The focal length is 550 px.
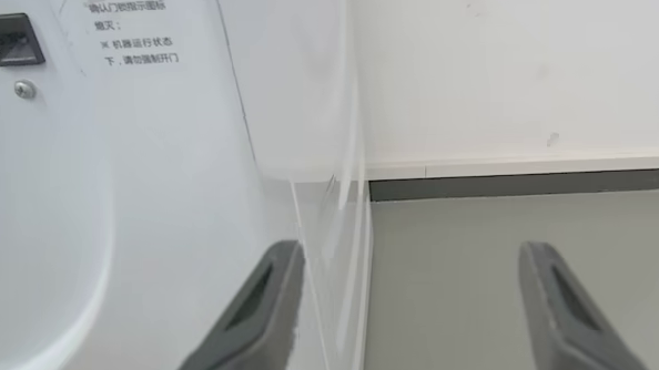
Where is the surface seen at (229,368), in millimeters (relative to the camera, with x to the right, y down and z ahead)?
(-15, 27, 81)

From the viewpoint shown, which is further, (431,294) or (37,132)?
(431,294)

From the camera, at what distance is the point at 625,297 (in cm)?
70.9

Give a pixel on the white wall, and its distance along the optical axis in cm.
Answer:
(581, 0), 76.9 cm

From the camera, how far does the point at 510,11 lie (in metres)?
0.794

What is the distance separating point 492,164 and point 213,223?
0.722 m

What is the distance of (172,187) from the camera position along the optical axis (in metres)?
0.272

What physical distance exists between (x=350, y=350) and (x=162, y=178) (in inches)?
13.62

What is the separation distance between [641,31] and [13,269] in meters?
0.831

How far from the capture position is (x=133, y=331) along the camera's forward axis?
33.1cm

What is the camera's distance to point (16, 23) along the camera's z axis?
259 millimetres

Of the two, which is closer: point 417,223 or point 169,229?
point 169,229

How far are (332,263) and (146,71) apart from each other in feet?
0.838

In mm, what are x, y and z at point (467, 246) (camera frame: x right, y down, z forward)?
(222, 98, 858)

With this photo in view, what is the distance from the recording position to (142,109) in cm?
25.1

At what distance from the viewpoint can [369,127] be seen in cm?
93.0

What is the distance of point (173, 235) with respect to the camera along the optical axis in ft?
0.944

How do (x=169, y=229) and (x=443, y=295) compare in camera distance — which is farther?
(x=443, y=295)
